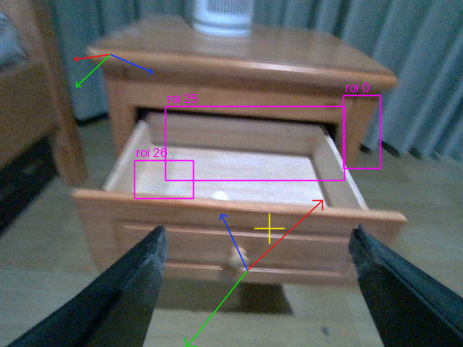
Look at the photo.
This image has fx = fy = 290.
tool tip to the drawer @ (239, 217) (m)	0.19
